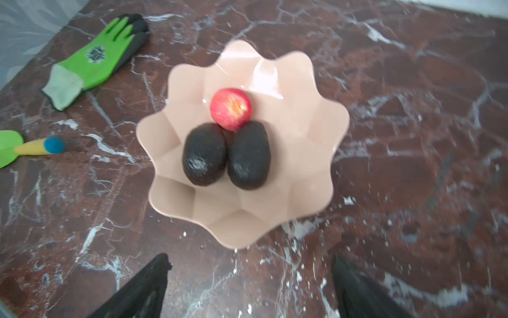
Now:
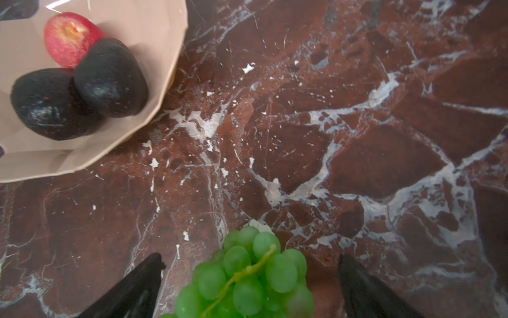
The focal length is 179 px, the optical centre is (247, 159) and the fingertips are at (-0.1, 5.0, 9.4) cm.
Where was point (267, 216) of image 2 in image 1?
out of view
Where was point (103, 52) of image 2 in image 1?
[258, 147]
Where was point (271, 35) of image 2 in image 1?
[377, 184]
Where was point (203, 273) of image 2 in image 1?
out of view
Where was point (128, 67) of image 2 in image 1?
[266, 166]
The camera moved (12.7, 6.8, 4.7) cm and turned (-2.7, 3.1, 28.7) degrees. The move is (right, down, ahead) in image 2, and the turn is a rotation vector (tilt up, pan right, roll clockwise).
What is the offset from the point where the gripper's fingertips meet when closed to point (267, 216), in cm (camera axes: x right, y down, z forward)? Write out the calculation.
Same point in image 1: out of view, so can't triangulate
Estimated depth ≈ 16.2 cm
Right of the camera ≈ 1.8 cm
Down from the camera ≈ 4.8 cm
Offset = (right, down, depth) - fingertips = (1.8, 4.8, 16.2) - (-0.1, 5.0, 9.4) = (1.9, -0.2, 6.8) cm
Between the fingers? no
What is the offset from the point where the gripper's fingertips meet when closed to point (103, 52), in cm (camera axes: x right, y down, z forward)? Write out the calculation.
Same point in image 1: (258, 147)
Lens distortion: small
With the camera's turn undone = (258, 147) rotated by (2.7, -3.1, -28.7) degrees = (240, 137)
Disparity in x = 240 - 103 = 137 px
Pixels from centre = 240 - 247 = -7 px
Depth = (focal length × move right - pixels from centre × move ahead) / disparity = (179 × 12.7 - (-7) × 4.7) / 137 = (2273.3 - (-32.9)) / 137 = 2306.2 / 137 = 16.8 cm
Right of the camera ≈ -13.6 cm
Down from the camera ≈ -9.4 cm
Offset = (right, down, depth) - fingertips = (-13.6, -9.4, 16.8) - (-0.1, 5.0, 9.4) = (-13.5, -14.4, 7.4) cm
Between the fingers? no
